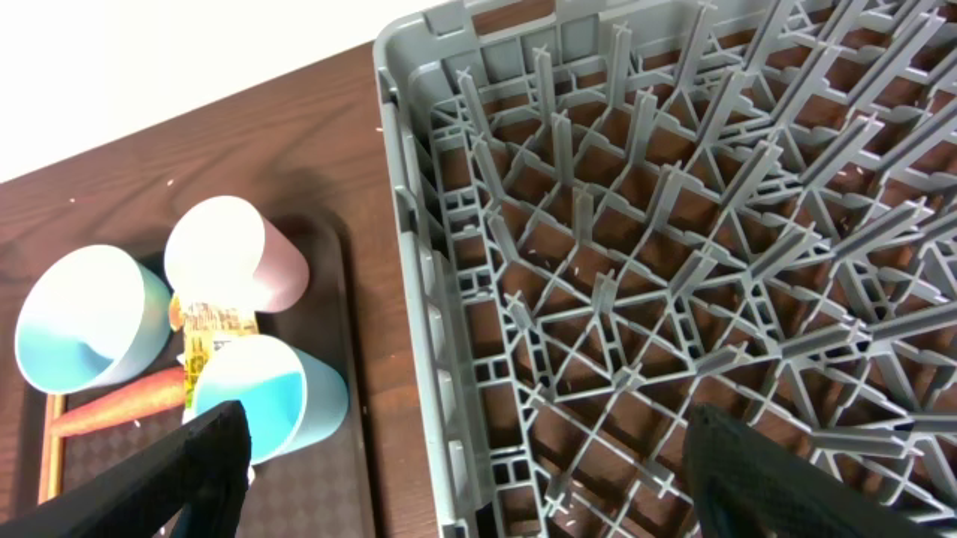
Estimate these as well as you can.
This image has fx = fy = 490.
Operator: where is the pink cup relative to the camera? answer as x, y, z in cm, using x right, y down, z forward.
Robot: (-19.2, -0.4, 36.3)
